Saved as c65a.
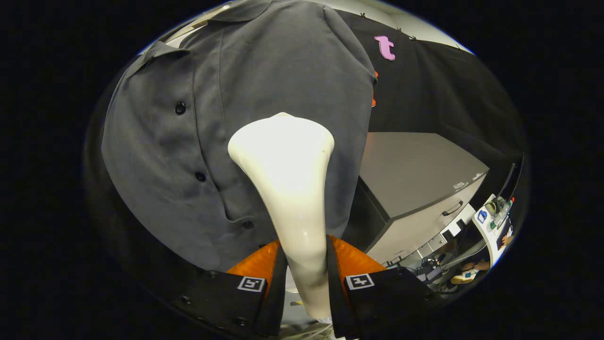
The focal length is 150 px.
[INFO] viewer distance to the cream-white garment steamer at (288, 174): 4.6 in
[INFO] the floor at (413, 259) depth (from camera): 29.9 in
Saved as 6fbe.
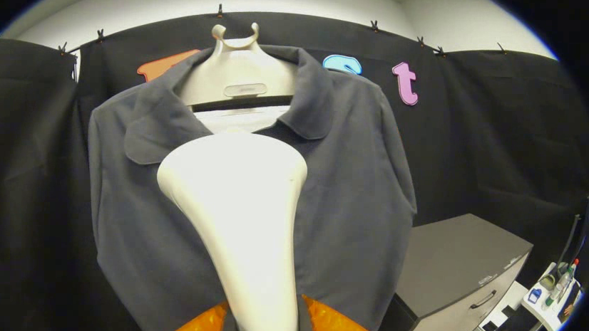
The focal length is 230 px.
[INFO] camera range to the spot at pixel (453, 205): 54.2 in
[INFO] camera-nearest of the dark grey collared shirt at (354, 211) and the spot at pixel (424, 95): The dark grey collared shirt at (354, 211)
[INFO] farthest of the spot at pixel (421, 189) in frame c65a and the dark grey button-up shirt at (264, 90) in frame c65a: The spot at pixel (421, 189) in frame c65a
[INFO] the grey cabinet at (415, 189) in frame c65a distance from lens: 8.5 in
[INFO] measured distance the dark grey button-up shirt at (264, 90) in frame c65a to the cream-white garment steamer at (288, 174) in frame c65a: 4.4 in
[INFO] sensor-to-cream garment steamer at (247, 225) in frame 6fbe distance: 4.4 in
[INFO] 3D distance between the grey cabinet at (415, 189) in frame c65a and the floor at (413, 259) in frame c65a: 41.5 in
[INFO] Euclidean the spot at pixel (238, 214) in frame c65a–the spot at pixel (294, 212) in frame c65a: 5.2 in
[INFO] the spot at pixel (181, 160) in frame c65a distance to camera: 5.7 in
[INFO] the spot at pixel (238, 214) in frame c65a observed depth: 8.1 in
